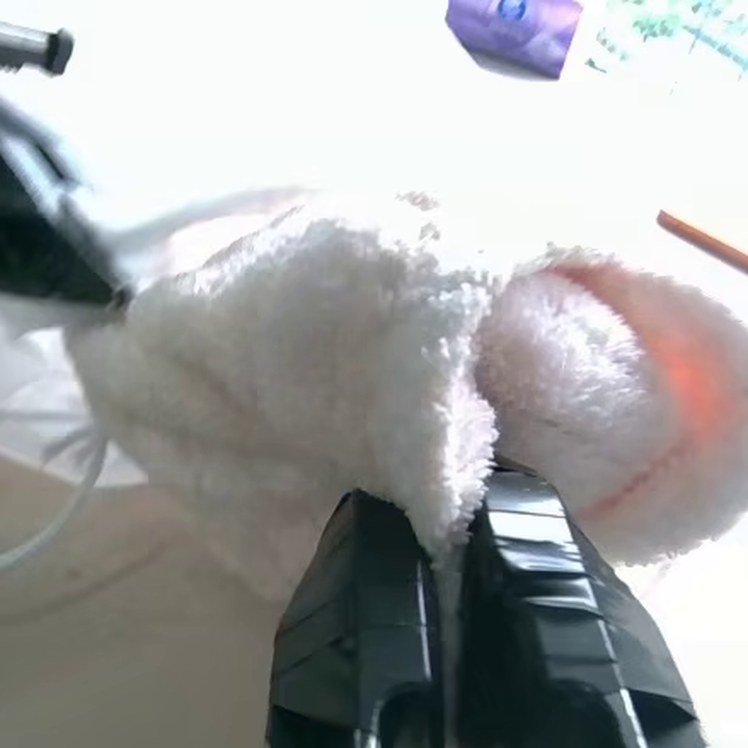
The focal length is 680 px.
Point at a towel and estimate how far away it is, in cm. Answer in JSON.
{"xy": [379, 348], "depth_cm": 7.5}
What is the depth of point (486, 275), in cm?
7.1
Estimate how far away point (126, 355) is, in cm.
11.2
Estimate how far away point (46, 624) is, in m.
0.145
